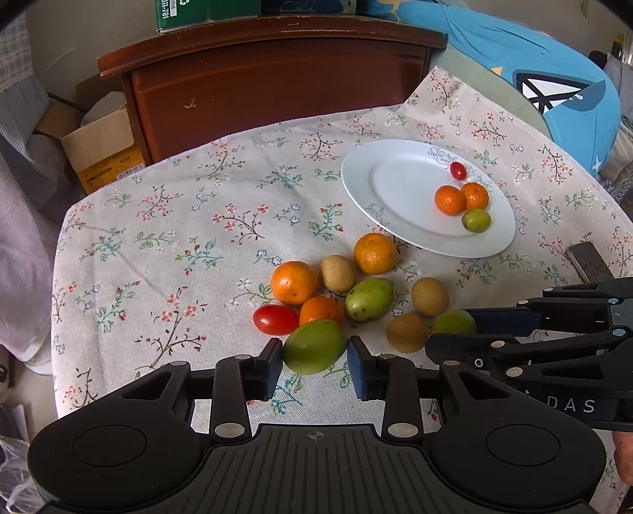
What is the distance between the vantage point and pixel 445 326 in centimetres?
16.4

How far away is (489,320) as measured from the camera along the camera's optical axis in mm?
163

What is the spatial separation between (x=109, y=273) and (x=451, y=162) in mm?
413

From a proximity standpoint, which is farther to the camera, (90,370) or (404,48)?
(404,48)

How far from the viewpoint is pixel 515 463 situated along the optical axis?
1.59 inches

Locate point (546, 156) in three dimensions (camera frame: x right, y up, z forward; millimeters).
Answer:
(308, 157, 286)

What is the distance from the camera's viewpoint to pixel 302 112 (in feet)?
1.225

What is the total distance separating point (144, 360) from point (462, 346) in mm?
206

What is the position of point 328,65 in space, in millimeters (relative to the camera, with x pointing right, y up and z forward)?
(14, 281, 327)

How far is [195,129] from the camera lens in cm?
31.7

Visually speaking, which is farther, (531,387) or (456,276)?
(456,276)

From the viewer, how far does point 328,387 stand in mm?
180

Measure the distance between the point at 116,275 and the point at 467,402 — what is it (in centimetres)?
27.2

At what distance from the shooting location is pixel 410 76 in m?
0.391

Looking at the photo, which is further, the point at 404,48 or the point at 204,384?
the point at 404,48

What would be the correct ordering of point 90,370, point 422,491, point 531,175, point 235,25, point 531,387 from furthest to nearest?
point 531,175
point 235,25
point 90,370
point 531,387
point 422,491

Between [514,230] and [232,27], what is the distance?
0.375 metres

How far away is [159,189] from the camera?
0.964ft

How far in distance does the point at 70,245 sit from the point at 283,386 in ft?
0.895

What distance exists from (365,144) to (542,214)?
0.258 meters

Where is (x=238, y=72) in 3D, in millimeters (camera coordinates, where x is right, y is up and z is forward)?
(-94, 239, 285)

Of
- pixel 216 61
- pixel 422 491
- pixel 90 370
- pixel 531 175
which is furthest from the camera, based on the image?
pixel 531 175

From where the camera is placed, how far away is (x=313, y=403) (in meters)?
0.173
